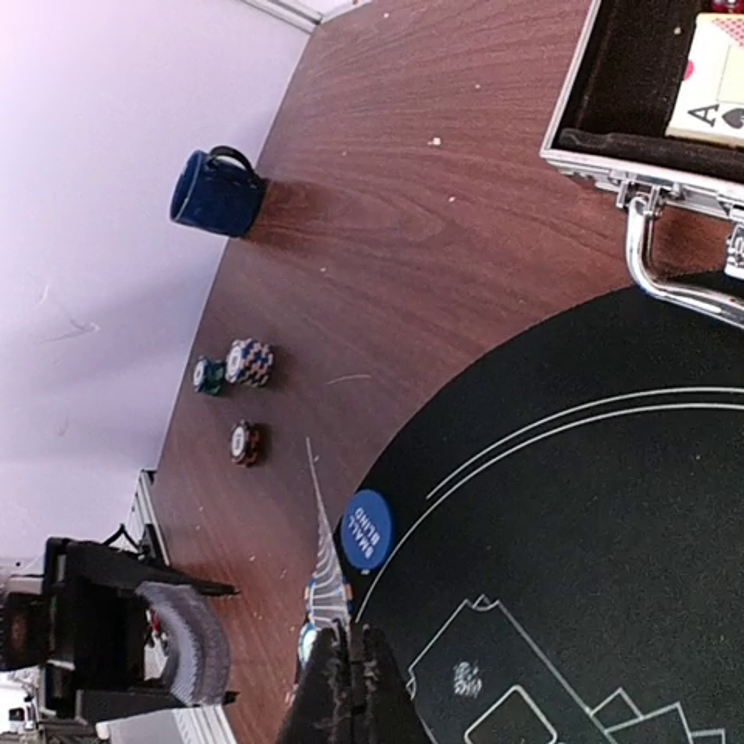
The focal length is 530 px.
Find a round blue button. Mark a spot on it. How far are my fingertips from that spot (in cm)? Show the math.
Where the fingertips would meet: at (352, 649), depth ≈ 9.2 cm
Round blue button: at (365, 527), depth ≈ 30.4 cm
Ahead = object depth − fingertip depth = 30.4 − 9.2 = 21.2 cm
Right of the fingertips ≈ 1.1 cm
Down from the fingertips ≈ 4.1 cm
Total distance = √(ahead² + right² + down²) = √(21.2² + 1.1² + 4.1²) = 21.6 cm
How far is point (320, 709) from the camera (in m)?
0.06
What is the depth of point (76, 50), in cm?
52.4
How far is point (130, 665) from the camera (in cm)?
25.3
